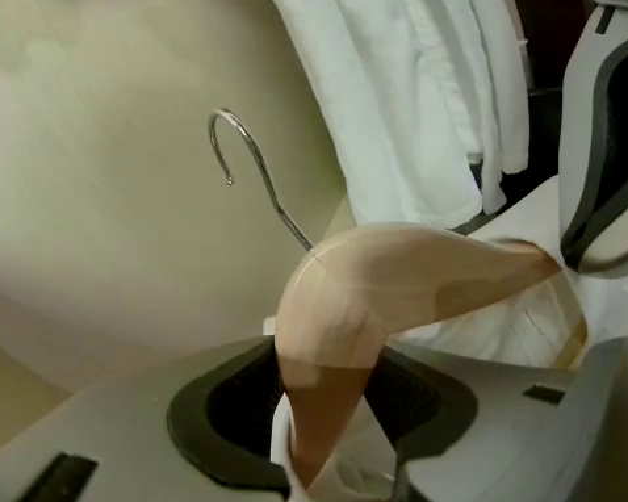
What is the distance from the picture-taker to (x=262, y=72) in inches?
11.26

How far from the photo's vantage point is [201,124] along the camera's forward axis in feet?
0.764

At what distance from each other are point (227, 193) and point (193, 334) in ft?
0.678

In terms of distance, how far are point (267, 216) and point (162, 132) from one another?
20.0 cm

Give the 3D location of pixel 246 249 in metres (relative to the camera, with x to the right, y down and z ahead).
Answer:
(-0.106, -0.003, 0.304)

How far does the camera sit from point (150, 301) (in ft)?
0.675

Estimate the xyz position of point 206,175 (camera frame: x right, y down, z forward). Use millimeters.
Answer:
(-151, -104, 250)

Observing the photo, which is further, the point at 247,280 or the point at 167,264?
the point at 247,280

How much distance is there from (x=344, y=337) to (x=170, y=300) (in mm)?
247

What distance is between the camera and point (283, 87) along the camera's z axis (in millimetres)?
323

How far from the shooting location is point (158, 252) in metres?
0.213

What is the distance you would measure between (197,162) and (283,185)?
5.92 inches

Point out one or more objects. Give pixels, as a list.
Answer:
- wooden hanger (384,279)
- pale wood wall (65,167)

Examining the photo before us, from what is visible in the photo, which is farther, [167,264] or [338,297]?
[167,264]

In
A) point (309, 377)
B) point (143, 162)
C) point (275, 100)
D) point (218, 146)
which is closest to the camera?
point (309, 377)

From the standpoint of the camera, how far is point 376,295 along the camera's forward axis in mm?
83

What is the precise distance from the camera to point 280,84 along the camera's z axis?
1.043 feet

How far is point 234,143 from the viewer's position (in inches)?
10.76
